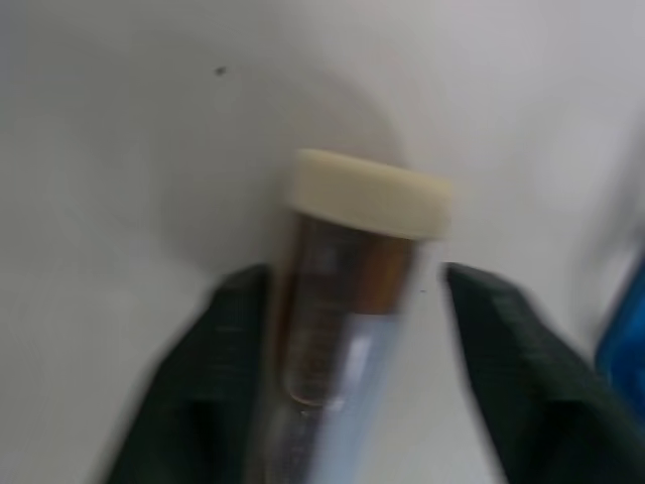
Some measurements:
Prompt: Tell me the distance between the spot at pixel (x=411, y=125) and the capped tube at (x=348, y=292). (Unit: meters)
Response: 0.049 m

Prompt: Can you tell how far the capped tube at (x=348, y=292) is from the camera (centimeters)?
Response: 9.0 cm

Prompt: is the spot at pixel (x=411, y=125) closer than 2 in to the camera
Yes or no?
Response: No

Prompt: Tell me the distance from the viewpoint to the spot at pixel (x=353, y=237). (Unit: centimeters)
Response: 8.9 cm

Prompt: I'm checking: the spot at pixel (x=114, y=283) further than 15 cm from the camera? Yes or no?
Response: No

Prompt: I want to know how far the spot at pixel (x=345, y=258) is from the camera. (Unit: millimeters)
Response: 89 mm

